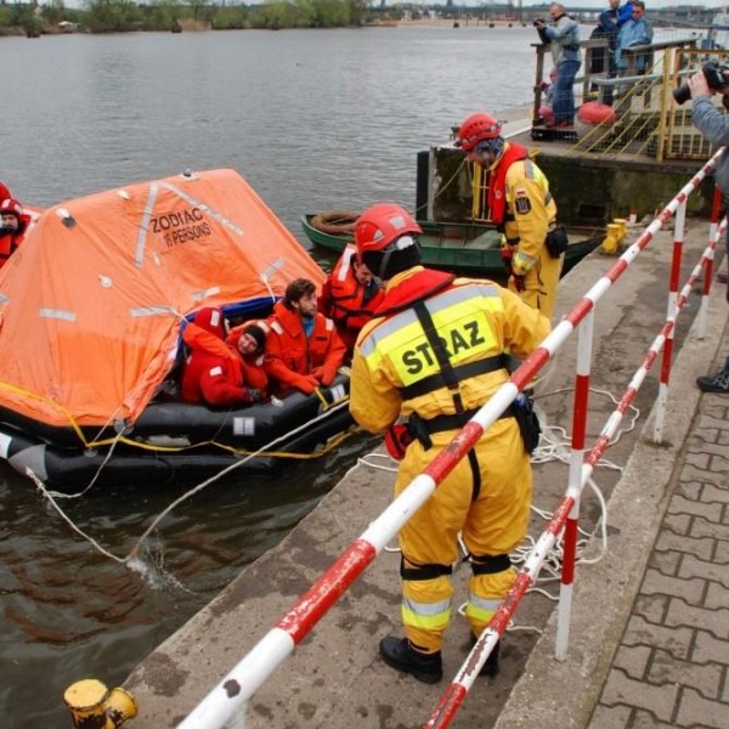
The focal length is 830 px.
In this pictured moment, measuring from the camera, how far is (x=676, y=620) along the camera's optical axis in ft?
10.4

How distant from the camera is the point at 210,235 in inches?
322

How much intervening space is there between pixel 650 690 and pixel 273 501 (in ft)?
13.5

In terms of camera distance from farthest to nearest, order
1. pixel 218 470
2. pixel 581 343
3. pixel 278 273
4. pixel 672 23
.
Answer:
pixel 672 23, pixel 278 273, pixel 218 470, pixel 581 343

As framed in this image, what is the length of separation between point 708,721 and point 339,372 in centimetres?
472

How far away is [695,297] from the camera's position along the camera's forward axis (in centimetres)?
736

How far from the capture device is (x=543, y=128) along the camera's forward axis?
1313 cm

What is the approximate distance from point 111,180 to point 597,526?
18752 millimetres

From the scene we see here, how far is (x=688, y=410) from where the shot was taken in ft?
15.4

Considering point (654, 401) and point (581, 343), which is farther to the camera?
point (654, 401)

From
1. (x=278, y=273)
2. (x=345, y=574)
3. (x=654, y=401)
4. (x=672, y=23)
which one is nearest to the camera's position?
(x=345, y=574)

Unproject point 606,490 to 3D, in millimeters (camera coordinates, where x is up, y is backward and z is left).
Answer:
(-679, -4461, -1309)

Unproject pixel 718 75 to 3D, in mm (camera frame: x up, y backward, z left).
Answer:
(1612, -4613, -1978)

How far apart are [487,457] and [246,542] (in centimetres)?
359

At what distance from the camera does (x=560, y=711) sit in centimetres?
275

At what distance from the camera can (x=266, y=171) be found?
21.0m

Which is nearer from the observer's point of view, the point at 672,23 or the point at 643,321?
the point at 643,321

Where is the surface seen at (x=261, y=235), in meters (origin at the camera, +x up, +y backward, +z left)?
(1.35, -8.65, 1.07)

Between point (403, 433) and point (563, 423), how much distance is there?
256cm

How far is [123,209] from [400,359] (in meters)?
5.40

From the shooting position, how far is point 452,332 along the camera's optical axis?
2900mm

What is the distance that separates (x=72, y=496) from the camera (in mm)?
6418

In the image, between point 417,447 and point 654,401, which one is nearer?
point 417,447
